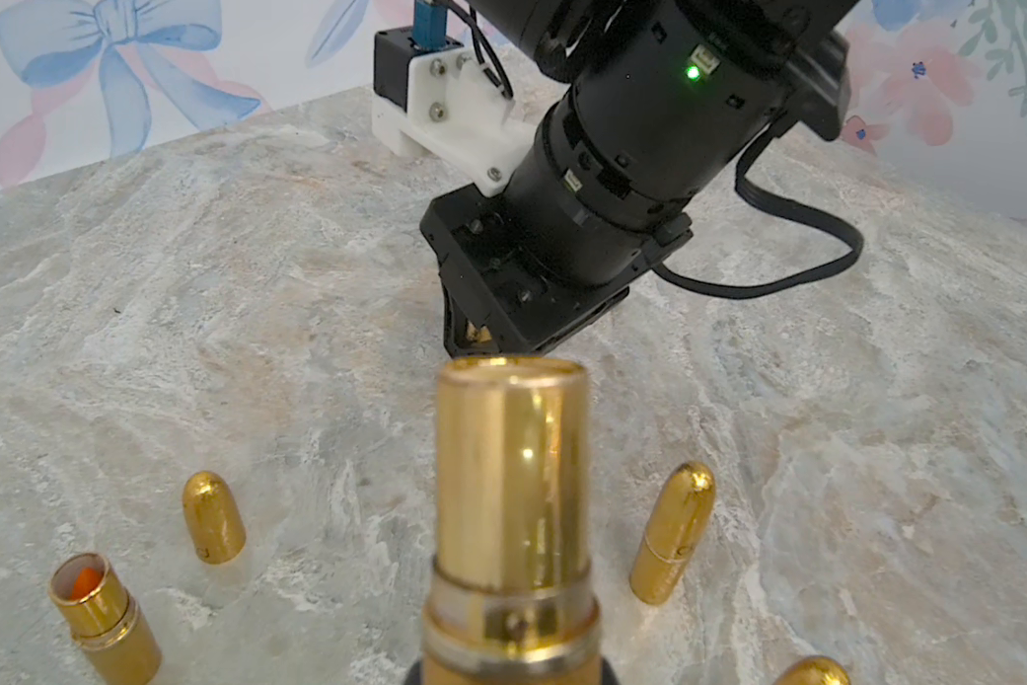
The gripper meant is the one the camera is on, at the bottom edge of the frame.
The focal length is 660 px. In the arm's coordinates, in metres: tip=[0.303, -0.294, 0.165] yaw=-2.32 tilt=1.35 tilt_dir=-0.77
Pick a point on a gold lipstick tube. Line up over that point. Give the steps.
Gold lipstick tube: at (514, 639)
Where the gripper would land: (511, 679)
Offset right in the image: about -0.003 m
Offset up in the image: about -0.012 m (as if seen from straight overhead; perspective puts the point's pixel above the landing spot)
Image right, in the arm's axes = (cos(yaw), sin(yaw)) = (cos(-2.32), sin(-2.32)) = (-0.681, -0.732)
Image up, in the arm's axes = (-sin(yaw), cos(yaw)) = (0.732, -0.681)
Move = offset right * image right + offset up * image up = -0.003 * (-0.681, -0.732) + (-0.012) * (0.732, -0.681) = (-0.007, 0.010) m
Goal = tip + move = (0.303, -0.294) + (-0.007, 0.010) = (0.296, -0.284) m
Distance to move = sqrt((-0.007)^2 + 0.010^2) = 0.012 m
Already lined up (within 0.02 m)? 0.012 < 0.02, so yes
